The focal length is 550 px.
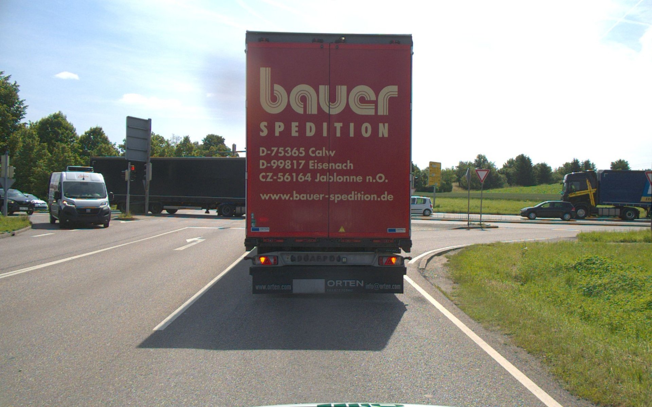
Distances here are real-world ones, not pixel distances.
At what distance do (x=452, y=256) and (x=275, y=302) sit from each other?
803 cm

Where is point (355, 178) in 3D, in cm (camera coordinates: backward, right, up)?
(-855, 37, 33)

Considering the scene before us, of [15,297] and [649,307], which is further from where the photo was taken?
[649,307]

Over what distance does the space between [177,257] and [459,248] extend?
9259 mm

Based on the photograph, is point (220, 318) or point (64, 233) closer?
point (220, 318)

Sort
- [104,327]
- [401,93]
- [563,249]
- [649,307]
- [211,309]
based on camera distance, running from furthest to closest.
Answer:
[563,249], [649,307], [401,93], [211,309], [104,327]

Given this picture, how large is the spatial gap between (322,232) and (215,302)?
188 centimetres

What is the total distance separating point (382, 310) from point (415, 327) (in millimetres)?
1080

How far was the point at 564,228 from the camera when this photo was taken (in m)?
31.0

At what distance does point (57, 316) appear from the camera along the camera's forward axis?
272 inches

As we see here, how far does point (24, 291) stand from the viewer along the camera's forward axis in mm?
8777

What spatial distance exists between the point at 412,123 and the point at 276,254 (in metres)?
2.84

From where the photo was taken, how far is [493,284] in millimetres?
9989

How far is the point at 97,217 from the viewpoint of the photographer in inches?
955

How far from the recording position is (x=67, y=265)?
1191 centimetres

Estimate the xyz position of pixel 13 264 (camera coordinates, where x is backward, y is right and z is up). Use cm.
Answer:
(-1201, -697, -135)

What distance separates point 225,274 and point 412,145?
4.72 meters

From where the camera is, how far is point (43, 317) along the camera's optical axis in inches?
272

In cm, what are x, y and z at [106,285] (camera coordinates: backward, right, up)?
(-936, -384, -139)

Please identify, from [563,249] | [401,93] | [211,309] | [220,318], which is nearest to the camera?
[220,318]

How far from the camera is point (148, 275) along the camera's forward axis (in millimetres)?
10650

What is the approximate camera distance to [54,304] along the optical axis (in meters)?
7.72

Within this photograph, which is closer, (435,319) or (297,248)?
(435,319)
